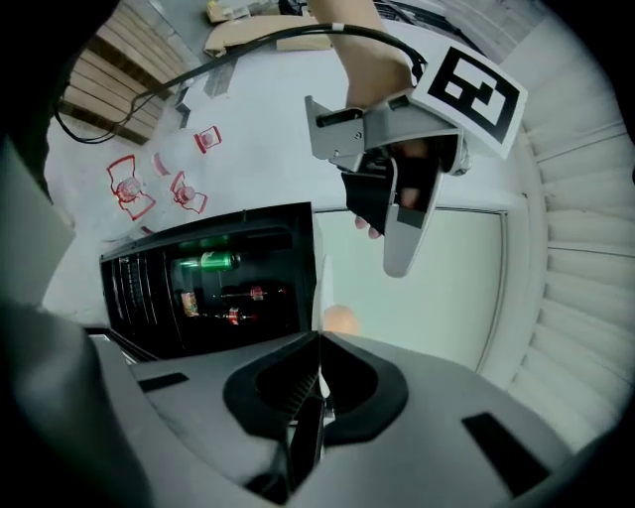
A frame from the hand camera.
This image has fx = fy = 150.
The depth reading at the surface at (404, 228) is 101 mm.
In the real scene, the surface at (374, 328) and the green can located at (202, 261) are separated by 1066 mm, point to point.
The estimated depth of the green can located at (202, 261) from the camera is 408 mm.
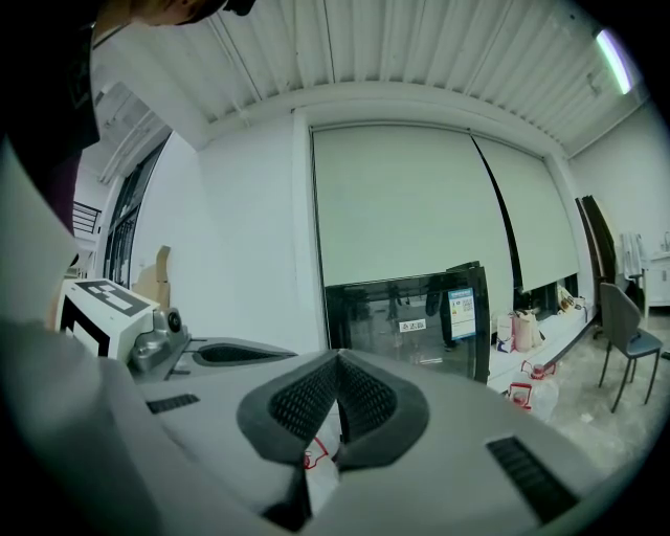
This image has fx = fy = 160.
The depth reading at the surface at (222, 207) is 1057 mm.
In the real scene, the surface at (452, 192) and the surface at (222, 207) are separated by 1936 mm, point to point.
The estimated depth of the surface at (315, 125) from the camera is 1208 mm.
